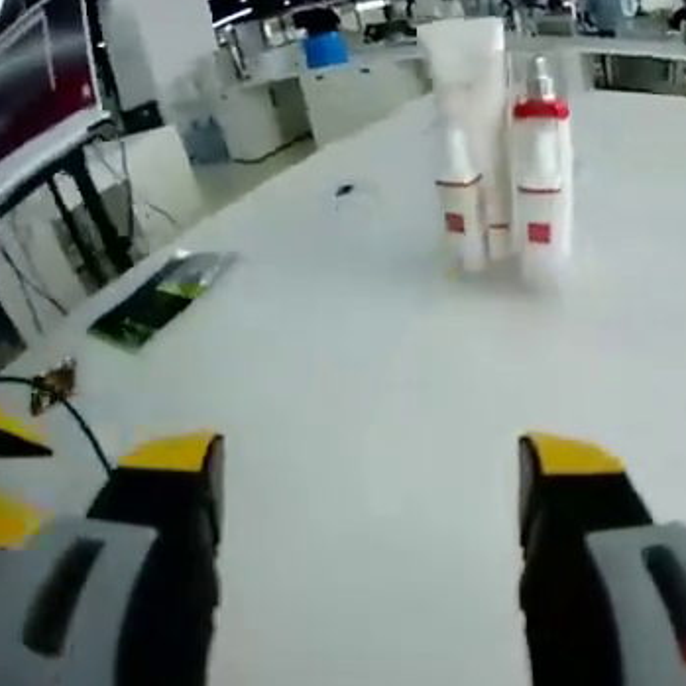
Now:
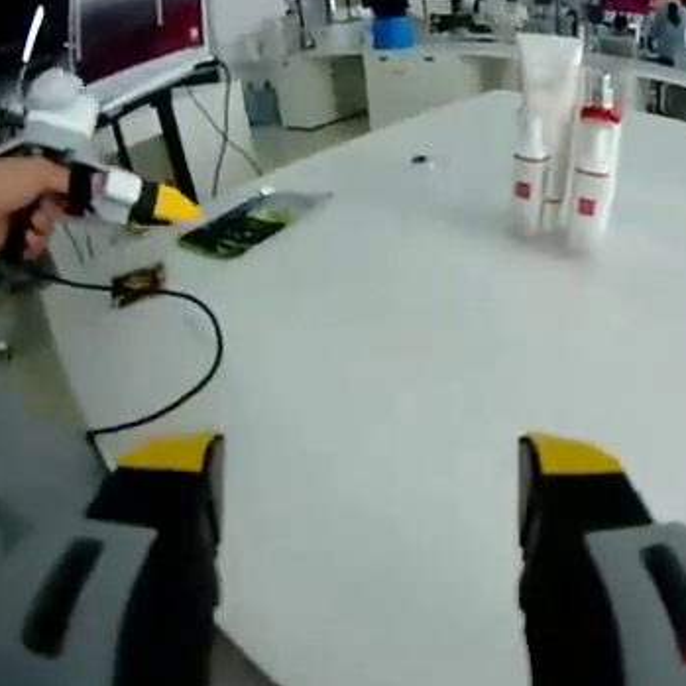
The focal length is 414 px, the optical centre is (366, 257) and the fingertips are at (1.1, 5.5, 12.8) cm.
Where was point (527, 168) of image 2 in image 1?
[455, 194]
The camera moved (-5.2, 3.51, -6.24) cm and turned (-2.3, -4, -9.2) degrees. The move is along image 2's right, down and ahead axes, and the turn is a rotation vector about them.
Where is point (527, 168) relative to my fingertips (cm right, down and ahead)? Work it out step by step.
Same point in image 1: (455, 194)
Lens distortion: too large to triangulate
Estimated depth ≈ 32.7 cm
Right of the camera ≈ 13.7 cm
Down from the camera ≈ -7.6 cm
Offset = (right, down, depth) − fingertips = (13.7, -7.6, 32.7) − (1.1, 5.5, 12.8) = (12.6, -13.1, 19.9) cm
Would the fingertips close on that exact spot? no
